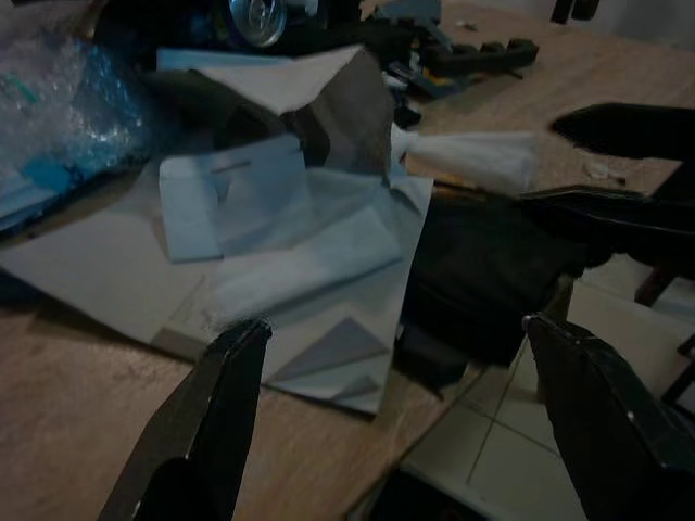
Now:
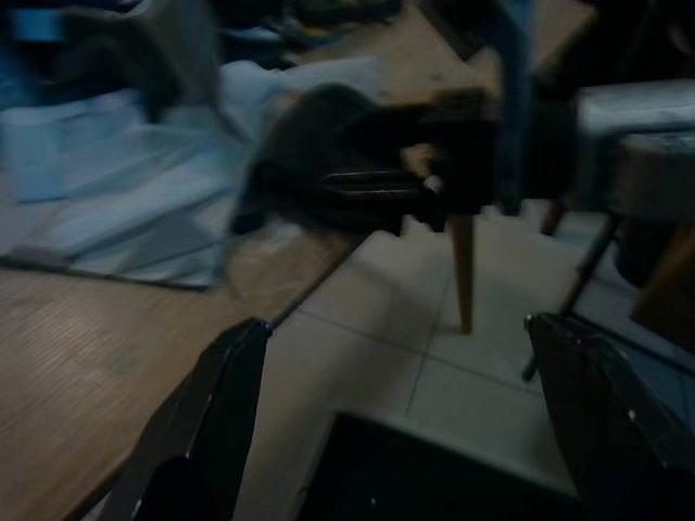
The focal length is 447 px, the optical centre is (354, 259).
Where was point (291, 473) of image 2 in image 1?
out of view
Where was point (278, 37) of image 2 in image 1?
[403, 85]
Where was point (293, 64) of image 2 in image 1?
[420, 116]
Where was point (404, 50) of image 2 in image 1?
[538, 108]
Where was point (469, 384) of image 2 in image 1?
[544, 463]
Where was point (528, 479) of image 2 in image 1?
out of view
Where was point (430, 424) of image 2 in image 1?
[495, 502]
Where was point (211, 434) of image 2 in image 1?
on the gripper
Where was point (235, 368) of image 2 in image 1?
on the gripper
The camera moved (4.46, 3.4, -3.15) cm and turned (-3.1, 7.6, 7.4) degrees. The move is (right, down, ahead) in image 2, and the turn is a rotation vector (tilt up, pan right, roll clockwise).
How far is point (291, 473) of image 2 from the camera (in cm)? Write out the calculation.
Match in image 1: out of view, so can't triangulate
Depth by eye ≈ 79.9 cm
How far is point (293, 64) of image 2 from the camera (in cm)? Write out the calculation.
Match in image 1: (420, 116)
Lens distortion: small
Corrected for the turn = (420, 116) rotated by (3.1, -7.6, -7.4) degrees = (340, 87)
Disparity in x = 340 − 293 = 47 px
Pixels from centre = 340 − 354 = -14 px
Depth = (focal length × move right − pixels from centre × move ahead) ÷ disparity = (447 × 4.46 − (-14) × (-3.15)) ÷ 47 = (1993.62 − 44.1) ÷ 47 = 1949.52 ÷ 47 = 41.5 cm
